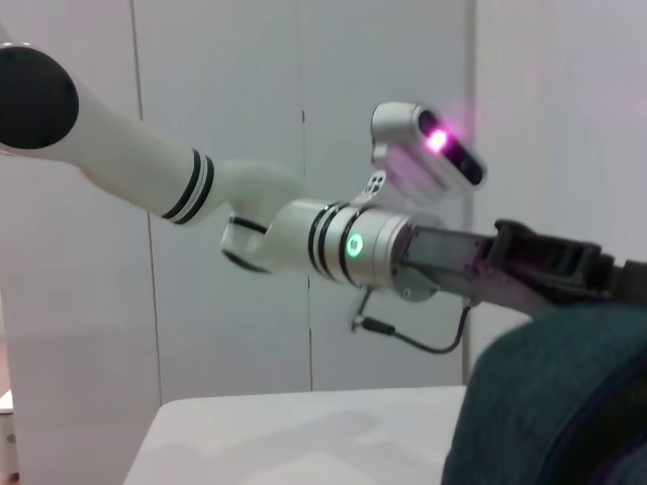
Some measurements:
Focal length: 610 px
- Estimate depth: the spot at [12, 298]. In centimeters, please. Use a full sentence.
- The camera sees the spot at [12, 298] at a depth of 131cm.
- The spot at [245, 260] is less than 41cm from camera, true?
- no
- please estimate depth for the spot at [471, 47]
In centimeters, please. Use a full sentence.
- As far as I can tell, the spot at [471, 47] is 121cm from the camera.
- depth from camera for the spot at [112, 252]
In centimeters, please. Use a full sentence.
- Measured from the camera, the spot at [112, 252] is 129cm away.
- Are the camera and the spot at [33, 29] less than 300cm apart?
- yes
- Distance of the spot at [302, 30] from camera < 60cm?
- no
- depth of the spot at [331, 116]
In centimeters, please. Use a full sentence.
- The depth of the spot at [331, 116] is 122cm.
